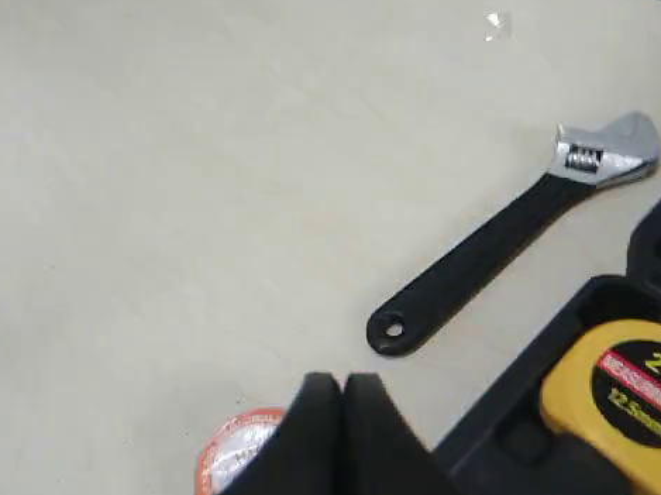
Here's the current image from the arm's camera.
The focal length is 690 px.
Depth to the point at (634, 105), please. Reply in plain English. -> Approximately 38.9 centimetres.
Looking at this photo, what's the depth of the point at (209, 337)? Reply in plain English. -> The point at (209, 337) sits about 32.7 centimetres away.
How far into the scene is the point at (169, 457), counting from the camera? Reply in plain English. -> Around 29.0 centimetres.
